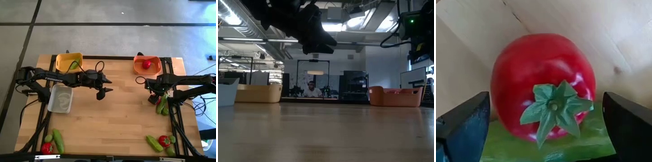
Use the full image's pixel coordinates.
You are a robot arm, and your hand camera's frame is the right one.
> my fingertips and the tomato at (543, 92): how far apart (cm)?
0.7 cm
